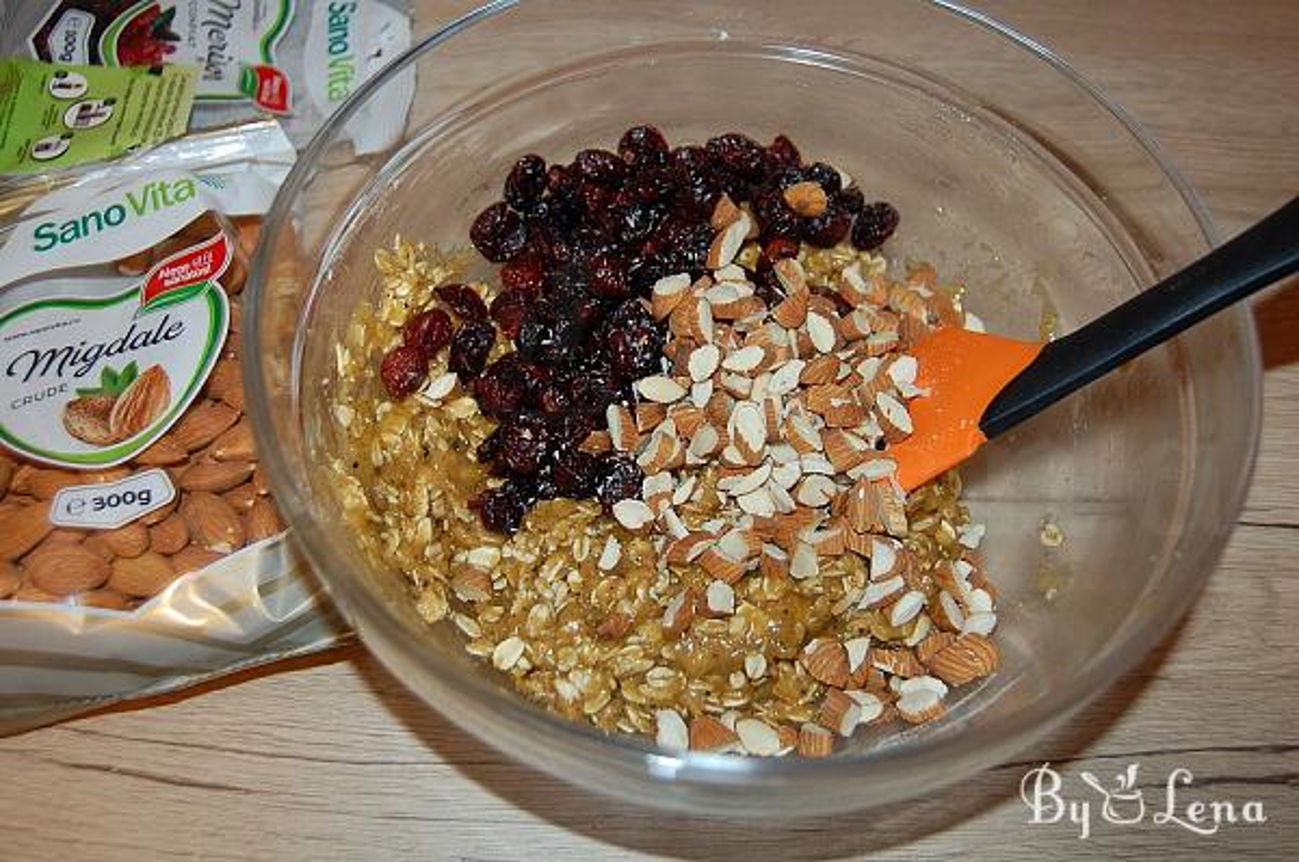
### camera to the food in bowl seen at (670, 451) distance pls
~0.461 metres

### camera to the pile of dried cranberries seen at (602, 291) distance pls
~0.480 metres

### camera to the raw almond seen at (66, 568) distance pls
~0.451 metres

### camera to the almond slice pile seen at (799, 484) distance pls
~0.461 metres

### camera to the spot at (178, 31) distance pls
~0.557 metres

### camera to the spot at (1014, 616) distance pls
~0.459 metres

